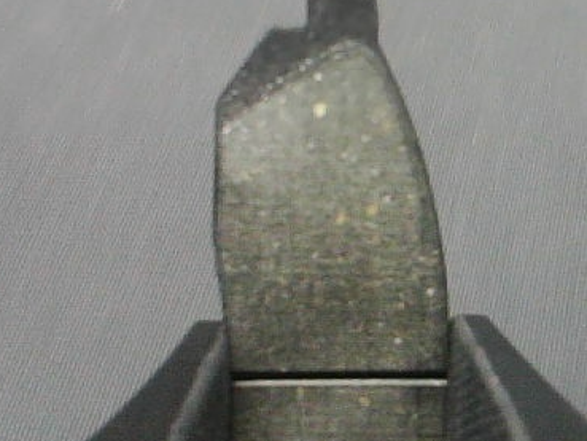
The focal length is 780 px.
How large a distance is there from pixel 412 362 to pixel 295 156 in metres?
0.036

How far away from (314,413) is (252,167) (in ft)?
0.126

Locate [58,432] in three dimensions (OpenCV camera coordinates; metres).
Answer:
(-0.080, 0.072, 0.284)

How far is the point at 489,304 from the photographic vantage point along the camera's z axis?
309 mm

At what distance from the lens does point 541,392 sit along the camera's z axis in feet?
0.319

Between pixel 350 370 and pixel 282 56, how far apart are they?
49 millimetres

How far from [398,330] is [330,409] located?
0.052 feet

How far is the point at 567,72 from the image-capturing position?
0.371 metres

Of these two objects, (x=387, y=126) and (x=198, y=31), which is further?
(x=198, y=31)

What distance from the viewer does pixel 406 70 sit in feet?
1.217

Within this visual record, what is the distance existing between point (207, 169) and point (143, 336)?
7.4cm

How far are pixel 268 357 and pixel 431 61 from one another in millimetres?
279

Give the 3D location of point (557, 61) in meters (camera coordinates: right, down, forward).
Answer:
(0.127, -0.077, 0.374)

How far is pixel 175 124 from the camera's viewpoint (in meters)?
0.350

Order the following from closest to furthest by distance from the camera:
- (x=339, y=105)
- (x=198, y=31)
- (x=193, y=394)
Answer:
(x=193, y=394)
(x=339, y=105)
(x=198, y=31)

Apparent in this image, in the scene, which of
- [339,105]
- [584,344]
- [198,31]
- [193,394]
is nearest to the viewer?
[193,394]

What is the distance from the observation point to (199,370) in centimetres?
10.3

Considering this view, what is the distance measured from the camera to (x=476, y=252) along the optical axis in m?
0.320

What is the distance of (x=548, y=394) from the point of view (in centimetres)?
9.7

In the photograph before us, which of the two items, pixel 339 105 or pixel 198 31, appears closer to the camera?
pixel 339 105

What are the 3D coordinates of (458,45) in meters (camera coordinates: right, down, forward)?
(0.080, -0.085, 0.379)

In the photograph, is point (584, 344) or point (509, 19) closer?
point (584, 344)

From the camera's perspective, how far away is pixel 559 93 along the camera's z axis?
1.195ft
